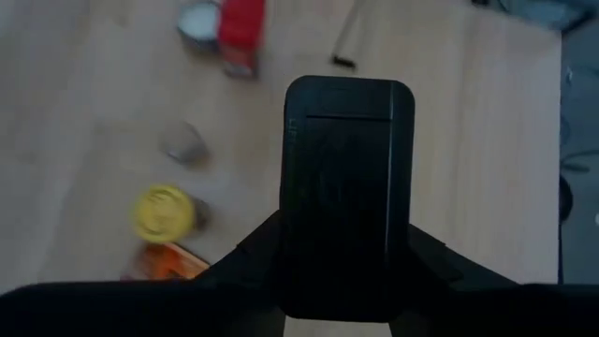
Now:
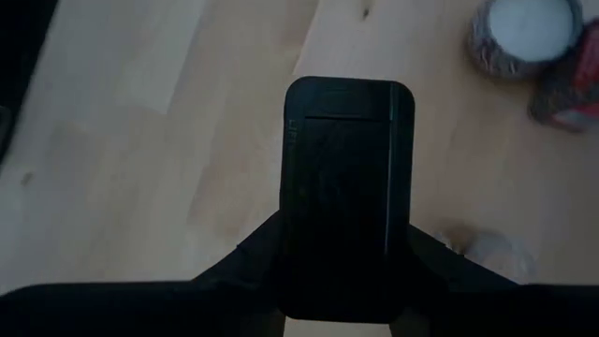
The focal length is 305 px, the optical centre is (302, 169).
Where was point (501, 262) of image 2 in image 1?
[214, 158]
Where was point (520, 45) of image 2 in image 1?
[197, 34]
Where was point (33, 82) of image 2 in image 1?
out of view
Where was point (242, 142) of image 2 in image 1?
[40, 103]
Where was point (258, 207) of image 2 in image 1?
[52, 143]
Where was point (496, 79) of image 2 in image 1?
[204, 57]
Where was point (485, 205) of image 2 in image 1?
[202, 126]
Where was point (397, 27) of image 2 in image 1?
[144, 31]
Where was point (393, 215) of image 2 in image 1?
on the gripper
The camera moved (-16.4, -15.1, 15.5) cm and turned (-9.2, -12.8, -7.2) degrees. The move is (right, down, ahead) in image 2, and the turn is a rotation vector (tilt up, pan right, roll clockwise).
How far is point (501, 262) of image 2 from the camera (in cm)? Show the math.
In image 1: (214, 158)
Lens distortion: small
With the camera's turn undone = (214, 158) rotated by (9.2, 12.8, 7.2) degrees = (288, 103)
Disparity in x = 288 - 501 = -213 px
Pixels from centre = 288 - 302 = -14 px
Depth = (focal length * move right - pixels from centre * move ahead) / disparity = (305 * (-16.4) - (-14) * 15.5) / (-213) = (-5002 - (-217)) / (-213) = -4785 / (-213) = 22.5 cm
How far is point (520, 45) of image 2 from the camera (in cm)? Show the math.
In image 1: (197, 34)
Lens distortion: small
With the camera's turn undone = (197, 34) rotated by (9.2, 12.8, 7.2) degrees = (284, -30)
Disparity in x = 284 - 520 = -236 px
Pixels from centre = 284 - 302 = -18 px
Depth = (focal length * move right - pixels from centre * move ahead) / disparity = (305 * (-16.4) - (-18) * 15.5) / (-236) = (-5002 - (-279)) / (-236) = -4723 / (-236) = 20.0 cm
